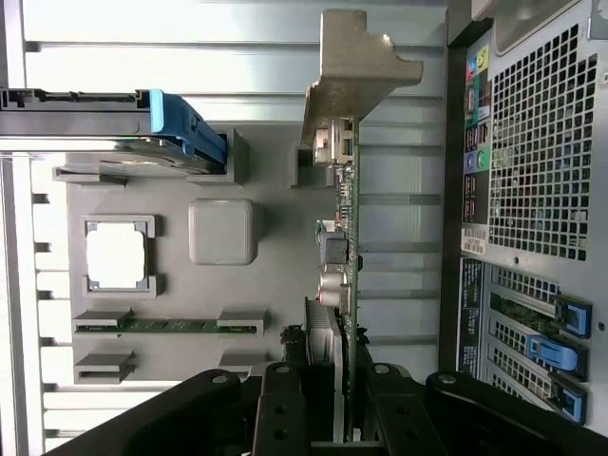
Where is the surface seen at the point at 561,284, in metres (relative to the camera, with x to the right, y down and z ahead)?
(0.129, 0.026, 0.184)

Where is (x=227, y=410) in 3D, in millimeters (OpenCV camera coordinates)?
(-19, 46, 96)

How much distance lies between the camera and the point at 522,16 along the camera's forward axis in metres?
0.232

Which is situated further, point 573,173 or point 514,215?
point 514,215

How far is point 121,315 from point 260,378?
0.222 metres

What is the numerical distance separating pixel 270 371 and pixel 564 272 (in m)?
0.158

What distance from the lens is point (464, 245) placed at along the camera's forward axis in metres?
0.289

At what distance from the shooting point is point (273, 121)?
0.301m

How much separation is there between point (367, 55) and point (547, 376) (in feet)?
0.626

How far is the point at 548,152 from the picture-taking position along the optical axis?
19.4 cm

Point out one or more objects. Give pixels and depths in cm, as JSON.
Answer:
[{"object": "memory stick", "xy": [167, 326], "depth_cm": 28.9}, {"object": "gpu", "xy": [345, 238], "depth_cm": 13.3}, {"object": "CPU chip", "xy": [115, 257], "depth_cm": 28.5}]

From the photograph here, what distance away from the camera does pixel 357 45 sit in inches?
3.35

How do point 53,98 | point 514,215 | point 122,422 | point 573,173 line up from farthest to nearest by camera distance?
point 514,215
point 573,173
point 53,98
point 122,422

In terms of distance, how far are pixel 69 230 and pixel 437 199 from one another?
300 millimetres

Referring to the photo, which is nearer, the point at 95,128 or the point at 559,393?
the point at 95,128

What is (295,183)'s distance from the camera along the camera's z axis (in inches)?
10.17

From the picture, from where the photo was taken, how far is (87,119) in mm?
147

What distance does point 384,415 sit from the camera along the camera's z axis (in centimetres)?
8.3
